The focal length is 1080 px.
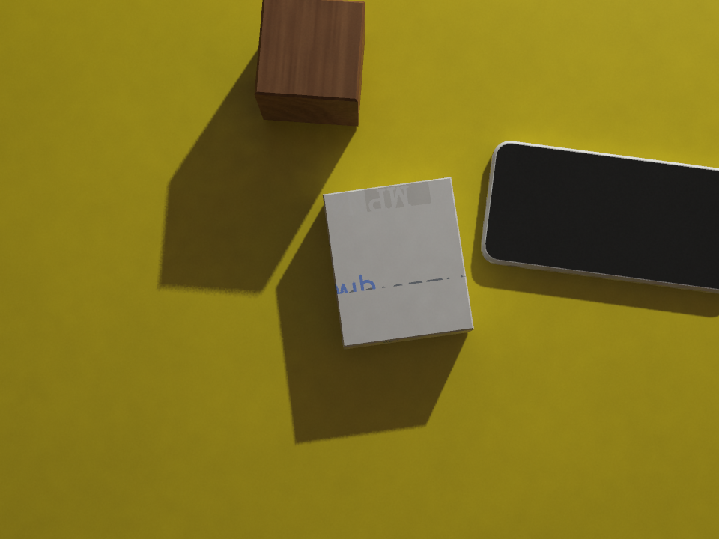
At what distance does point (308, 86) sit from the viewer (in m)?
0.57

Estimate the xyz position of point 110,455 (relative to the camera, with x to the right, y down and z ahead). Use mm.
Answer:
(-139, 104, 602)

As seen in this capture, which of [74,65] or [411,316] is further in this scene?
[74,65]

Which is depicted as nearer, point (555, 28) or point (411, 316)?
point (411, 316)

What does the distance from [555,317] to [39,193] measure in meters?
0.30

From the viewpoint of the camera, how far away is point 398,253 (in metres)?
0.59

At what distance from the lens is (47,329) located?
0.61 metres

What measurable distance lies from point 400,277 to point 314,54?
12.7 cm

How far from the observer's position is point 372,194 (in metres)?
0.59

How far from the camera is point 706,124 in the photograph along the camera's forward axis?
2.042 ft

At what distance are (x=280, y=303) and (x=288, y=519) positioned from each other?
12.0cm

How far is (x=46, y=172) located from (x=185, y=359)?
0.443ft

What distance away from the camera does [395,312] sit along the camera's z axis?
0.58 meters

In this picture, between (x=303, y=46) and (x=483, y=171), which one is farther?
(x=483, y=171)

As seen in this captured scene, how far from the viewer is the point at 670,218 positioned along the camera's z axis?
0.61 meters

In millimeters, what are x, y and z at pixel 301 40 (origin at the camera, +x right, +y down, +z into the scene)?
(-31, -121, 573)

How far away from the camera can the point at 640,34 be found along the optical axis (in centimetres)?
62.9
